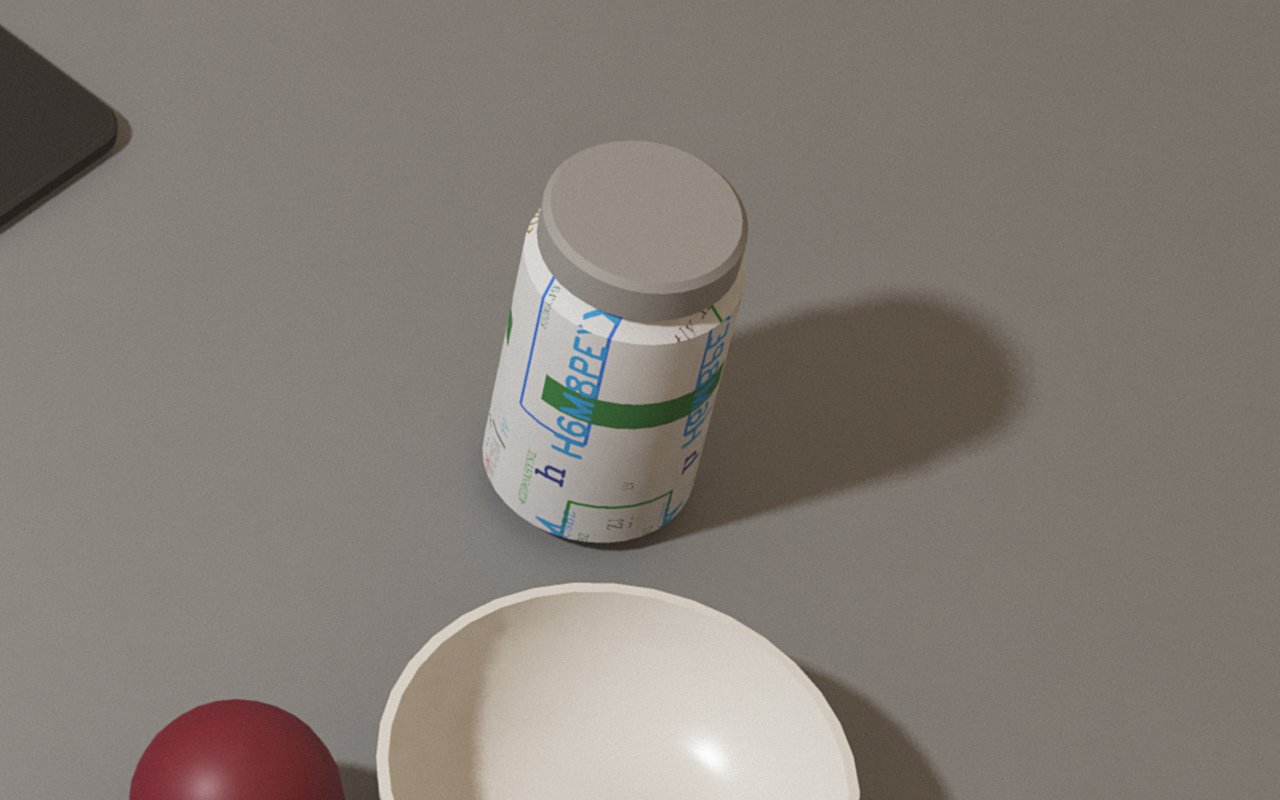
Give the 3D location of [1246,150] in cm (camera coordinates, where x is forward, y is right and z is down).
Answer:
(153.0, 19.2, -7.9)

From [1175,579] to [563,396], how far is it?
0.20 m

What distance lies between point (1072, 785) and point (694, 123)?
0.869 ft

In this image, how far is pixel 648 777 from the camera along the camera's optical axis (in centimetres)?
132.4

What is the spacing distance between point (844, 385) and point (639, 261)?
0.15 meters

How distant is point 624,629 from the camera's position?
52.14 inches

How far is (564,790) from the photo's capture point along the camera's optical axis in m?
1.32

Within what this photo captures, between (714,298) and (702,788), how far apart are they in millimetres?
134

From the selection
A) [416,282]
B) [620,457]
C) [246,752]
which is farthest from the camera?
[416,282]

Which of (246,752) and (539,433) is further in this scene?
(539,433)

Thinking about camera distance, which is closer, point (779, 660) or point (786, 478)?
point (779, 660)

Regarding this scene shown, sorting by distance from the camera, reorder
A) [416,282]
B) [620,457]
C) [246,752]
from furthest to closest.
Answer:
[416,282] → [620,457] → [246,752]

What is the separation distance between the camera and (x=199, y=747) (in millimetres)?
1244

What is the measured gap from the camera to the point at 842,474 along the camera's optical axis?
1413 millimetres

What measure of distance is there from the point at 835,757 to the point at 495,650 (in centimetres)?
9.8

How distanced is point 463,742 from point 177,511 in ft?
0.38

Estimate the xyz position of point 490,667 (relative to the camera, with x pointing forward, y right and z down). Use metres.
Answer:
(1.315, -0.041, 0.073)

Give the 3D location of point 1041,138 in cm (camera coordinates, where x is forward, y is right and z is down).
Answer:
(151.9, 12.6, -8.2)

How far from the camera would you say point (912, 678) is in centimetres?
136.7

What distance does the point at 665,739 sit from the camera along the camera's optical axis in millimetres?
1328

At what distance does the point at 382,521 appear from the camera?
1374 millimetres

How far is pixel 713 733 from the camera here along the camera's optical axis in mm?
1325
